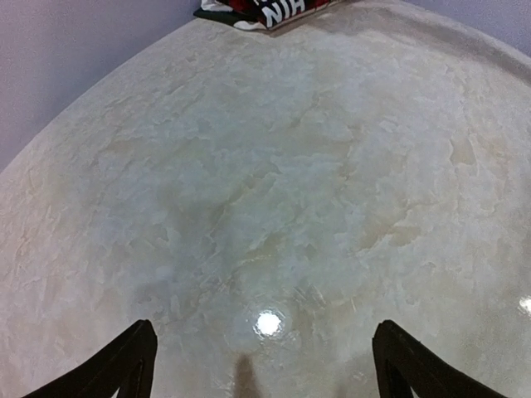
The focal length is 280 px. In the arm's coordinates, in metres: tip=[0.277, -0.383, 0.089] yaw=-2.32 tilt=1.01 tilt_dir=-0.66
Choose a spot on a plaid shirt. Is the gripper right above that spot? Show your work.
Plaid shirt: pixel (274, 10)
Going straight down, the gripper lands at: (284, 347)
Error right in the image ~ 0.008 m (measured parallel to the ground, though from here the point appears left of the landing spot)
Error up in the image ~ 0.395 m
Image right, in the arm's axes = (cos(yaw), sin(yaw)) = (cos(-2.32), sin(-2.32)) = (-0.681, -0.732)
Image up, in the arm's axes = (-sin(yaw), cos(yaw)) = (0.732, -0.681)
Move = error right * image right + error up * image up = 0.008 * (-0.681, -0.732) + 0.395 * (0.732, -0.681) = (0.284, -0.275) m
New position = tip + move = (0.277, -0.383) + (0.284, -0.275) = (0.561, -0.658) m
Length of the move = sqrt(0.284**2 + (-0.275)**2) = 0.395 m
Lined up (within 0.02 m)? 0.395 >= 0.02, so no
